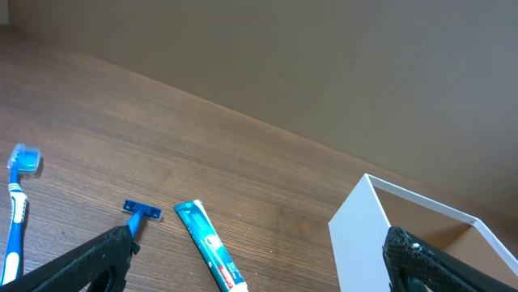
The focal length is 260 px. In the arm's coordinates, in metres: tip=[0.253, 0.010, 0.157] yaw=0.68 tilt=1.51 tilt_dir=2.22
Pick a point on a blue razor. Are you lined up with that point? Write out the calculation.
Blue razor: at (141, 210)
Spot straight below the gripper: below the image
Gap right in the image ≈ -0.070 m
Gap up in the image ≈ 0.140 m
Image right, in the arm's axes = (cos(yaw), sin(yaw)) = (cos(0.68), sin(0.68)) = (0.778, 0.629)
Image up, in the arm's axes = (-sin(yaw), cos(yaw)) = (-0.629, 0.778)
Move = gap right · image right + gap up · image up = -0.070 · (0.778, 0.629) + 0.140 · (-0.629, 0.778) = (-0.143, 0.065) m
New position = tip + move = (0.253, 0.010) + (-0.143, 0.065) = (0.110, 0.075) m
Length of the move = √((-0.143)² + 0.065²) = 0.157 m
Lined up (within 0.02 m)? 0.157 ≥ 0.02, so no
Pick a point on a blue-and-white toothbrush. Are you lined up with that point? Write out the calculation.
Blue-and-white toothbrush: at (24, 161)
Spot straight below the gripper: below the image
Gap right in the image ≈ -0.204 m
Gap up in the image ≈ 0.168 m
Image right, in the arm's axes = (cos(yaw), sin(yaw)) = (cos(0.68), sin(0.68)) = (0.778, 0.629)
Image up, in the arm's axes = (-sin(yaw), cos(yaw)) = (-0.629, 0.778)
Move = gap right · image right + gap up · image up = -0.204 · (0.778, 0.629) + 0.168 · (-0.629, 0.778) = (-0.264, 0.002) m
New position = tip + move = (0.253, 0.010) + (-0.264, 0.002) = (-0.011, 0.012) m
Length of the move = √((-0.264)² + 0.002²) = 0.264 m
Lined up (within 0.02 m)? 0.264 ≥ 0.02, so no
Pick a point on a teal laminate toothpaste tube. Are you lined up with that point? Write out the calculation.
Teal laminate toothpaste tube: at (189, 210)
Spot straight below the gripper: below the image
Gap right in the image ≈ -0.022 m
Gap up in the image ≈ 0.163 m
Image right, in the arm's axes = (cos(yaw), sin(yaw)) = (cos(0.68), sin(0.68)) = (0.778, 0.629)
Image up, in the arm's axes = (-sin(yaw), cos(yaw)) = (-0.629, 0.778)
Move = gap right · image right + gap up · image up = -0.022 · (0.778, 0.629) + 0.163 · (-0.629, 0.778) = (-0.120, 0.113) m
New position = tip + move = (0.253, 0.010) + (-0.120, 0.113) = (0.133, 0.123) m
Length of the move = √((-0.120)² + 0.113²) = 0.165 m
Lined up (within 0.02 m)? 0.165 ≥ 0.02, so no
